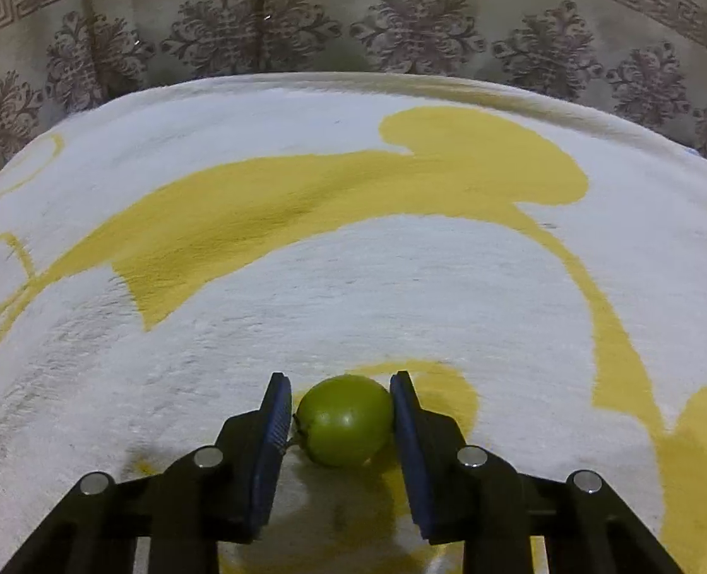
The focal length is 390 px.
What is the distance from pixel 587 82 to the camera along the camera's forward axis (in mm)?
348

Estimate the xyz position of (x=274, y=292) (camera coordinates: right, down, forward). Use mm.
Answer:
(-32, 2, 158)

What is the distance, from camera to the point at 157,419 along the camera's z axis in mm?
118

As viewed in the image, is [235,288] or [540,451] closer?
[540,451]

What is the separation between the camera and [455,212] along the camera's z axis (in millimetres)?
197

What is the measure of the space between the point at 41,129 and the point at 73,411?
1.170 feet

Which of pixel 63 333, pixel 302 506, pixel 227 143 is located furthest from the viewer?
pixel 227 143

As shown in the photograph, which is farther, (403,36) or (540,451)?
(403,36)

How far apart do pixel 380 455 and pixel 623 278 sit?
16.2cm

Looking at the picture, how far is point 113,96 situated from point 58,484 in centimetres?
43.6

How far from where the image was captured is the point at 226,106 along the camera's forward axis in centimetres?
26.5

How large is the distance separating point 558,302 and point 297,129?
0.192 metres

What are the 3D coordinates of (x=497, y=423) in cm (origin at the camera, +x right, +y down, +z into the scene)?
(5.3, 5.0, 13.0)

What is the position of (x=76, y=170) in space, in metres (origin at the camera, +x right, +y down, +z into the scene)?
(-0.191, -0.081, 0.210)

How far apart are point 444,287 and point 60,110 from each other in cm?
44.9

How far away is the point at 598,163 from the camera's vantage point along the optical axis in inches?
10.05

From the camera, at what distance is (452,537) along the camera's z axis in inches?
2.52

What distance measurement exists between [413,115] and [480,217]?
12.4 centimetres

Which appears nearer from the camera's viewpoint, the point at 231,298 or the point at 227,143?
the point at 231,298

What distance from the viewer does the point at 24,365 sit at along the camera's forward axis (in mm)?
120

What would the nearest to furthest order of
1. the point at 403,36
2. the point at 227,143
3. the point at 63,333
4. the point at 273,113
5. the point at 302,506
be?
the point at 302,506 < the point at 63,333 < the point at 227,143 < the point at 273,113 < the point at 403,36

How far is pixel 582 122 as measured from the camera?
286 mm

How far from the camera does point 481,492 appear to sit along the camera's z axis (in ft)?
0.217
